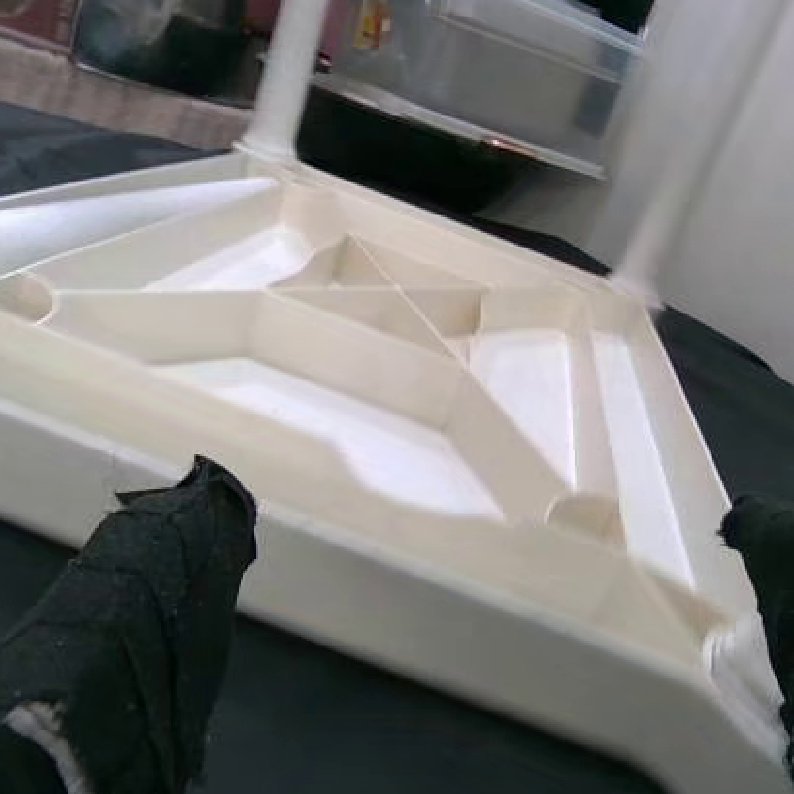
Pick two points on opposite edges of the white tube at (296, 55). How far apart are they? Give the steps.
Real span ≈ 3.1 cm
Opposite edges: (267, 49), (315, 59)
Span in the image = √((315 − 267)² + (59 − 49)²) = 49 px
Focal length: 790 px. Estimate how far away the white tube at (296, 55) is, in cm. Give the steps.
Depth = focal length × real span / span in the image = 790 × 3.1 / 49 = 50.0 cm
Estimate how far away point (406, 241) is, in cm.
47.9
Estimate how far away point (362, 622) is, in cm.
17.2
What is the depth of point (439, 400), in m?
0.300
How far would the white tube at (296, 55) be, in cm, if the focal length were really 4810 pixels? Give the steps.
Depth = focal length × real span / span in the image = 4810 × 3.1 / 49 = 304.3 cm
